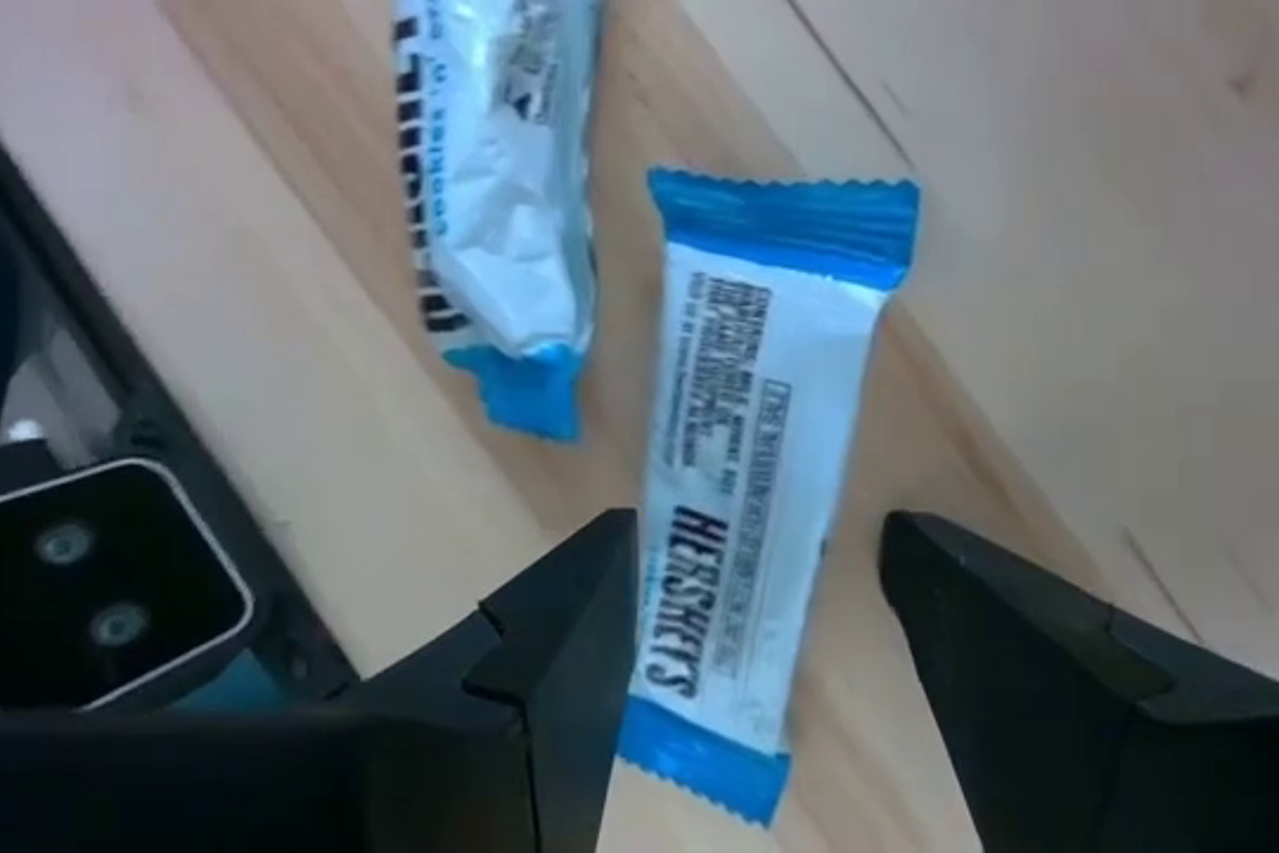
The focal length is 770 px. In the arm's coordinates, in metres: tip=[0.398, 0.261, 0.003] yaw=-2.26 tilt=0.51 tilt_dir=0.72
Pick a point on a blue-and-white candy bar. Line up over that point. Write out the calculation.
Blue-and-white candy bar: at (749, 484)
Where the gripper would land: (791, 553)
Error right in the picture: about -0.003 m
Error up in the picture: about 0.012 m
Picture right, in the arm's axes = (cos(yaw), sin(yaw)) = (cos(-2.26), sin(-2.26)) = (-0.636, -0.772)
Picture up, in the arm's axes = (-sin(yaw), cos(yaw)) = (0.772, -0.636)
Move = error right * picture right + error up * picture up = -0.003 * (-0.636, -0.772) + 0.012 * (0.772, -0.636) = (0.011, -0.005) m
Target = tip + move = (0.398, 0.261) + (0.011, -0.005) = (0.409, 0.256) m
Distance to move = sqrt(0.011^2 + (-0.005)^2) = 0.012 m
Lined up before the move (within 0.02 m)? 0.012 < 0.02, so yes
